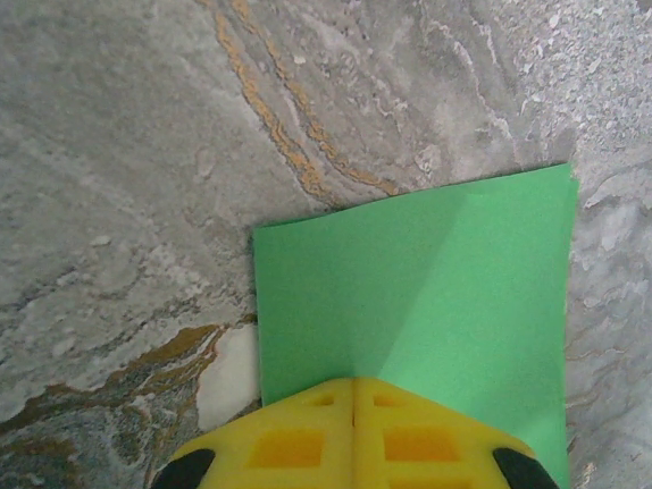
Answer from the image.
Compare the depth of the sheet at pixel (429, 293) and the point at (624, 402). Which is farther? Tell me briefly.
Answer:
Looks like the point at (624, 402).
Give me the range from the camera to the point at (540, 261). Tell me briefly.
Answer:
Around 12.2 centimetres.
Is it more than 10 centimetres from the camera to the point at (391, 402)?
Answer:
No
